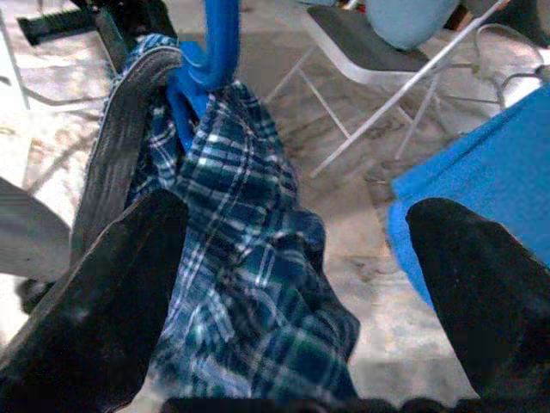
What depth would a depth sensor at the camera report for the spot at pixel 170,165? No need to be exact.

The spot at pixel 170,165 sits about 20 centimeters away.

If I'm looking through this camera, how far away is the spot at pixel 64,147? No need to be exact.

105 centimeters.

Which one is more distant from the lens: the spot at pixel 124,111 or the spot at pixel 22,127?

the spot at pixel 22,127

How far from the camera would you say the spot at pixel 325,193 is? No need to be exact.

113 centimeters or so.

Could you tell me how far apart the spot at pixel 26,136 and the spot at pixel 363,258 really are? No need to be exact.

About 107 centimeters, straight-line.

